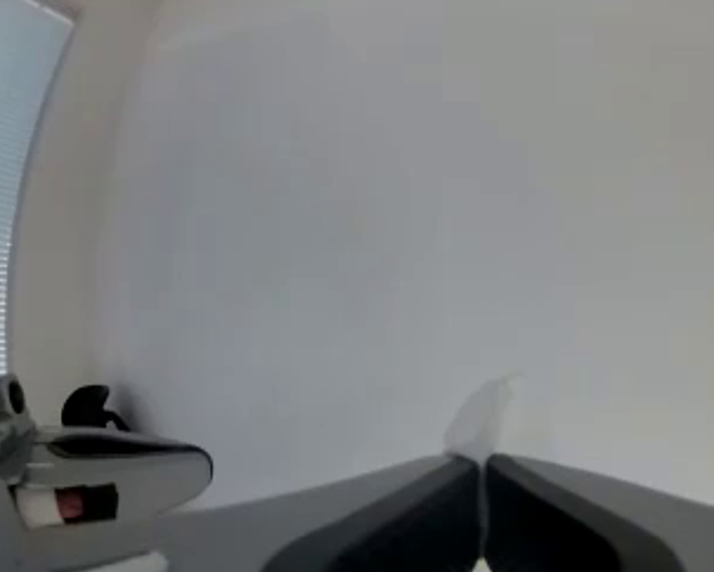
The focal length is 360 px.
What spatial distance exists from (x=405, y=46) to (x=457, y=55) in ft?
0.338

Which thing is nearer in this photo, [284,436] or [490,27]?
[490,27]

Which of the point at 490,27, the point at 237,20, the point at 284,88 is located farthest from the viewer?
the point at 237,20

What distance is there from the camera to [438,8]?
499mm

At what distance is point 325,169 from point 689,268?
21.47 inches

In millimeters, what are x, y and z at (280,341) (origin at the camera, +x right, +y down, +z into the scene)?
(-129, 91, 617)

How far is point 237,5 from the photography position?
87.8cm

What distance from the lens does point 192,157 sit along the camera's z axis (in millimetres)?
852

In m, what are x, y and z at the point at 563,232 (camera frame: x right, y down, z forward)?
(0.236, -0.064, 0.364)

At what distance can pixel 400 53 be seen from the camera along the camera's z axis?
1.740 feet

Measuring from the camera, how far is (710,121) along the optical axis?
0.259 metres

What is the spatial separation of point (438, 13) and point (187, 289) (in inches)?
28.38

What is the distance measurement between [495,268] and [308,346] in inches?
12.48

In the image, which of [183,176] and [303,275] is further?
[183,176]

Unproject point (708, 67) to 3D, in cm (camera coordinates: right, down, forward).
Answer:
(40.9, -28.9, 25.7)

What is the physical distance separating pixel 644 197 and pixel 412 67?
401mm

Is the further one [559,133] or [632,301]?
[559,133]

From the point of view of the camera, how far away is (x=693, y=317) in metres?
0.269

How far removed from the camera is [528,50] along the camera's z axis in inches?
15.91

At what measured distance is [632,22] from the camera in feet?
1.040

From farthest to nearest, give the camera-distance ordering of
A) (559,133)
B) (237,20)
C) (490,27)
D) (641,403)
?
(237,20) > (490,27) > (559,133) > (641,403)

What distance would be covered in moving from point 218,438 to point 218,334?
7.97 inches

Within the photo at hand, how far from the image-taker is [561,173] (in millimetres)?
369
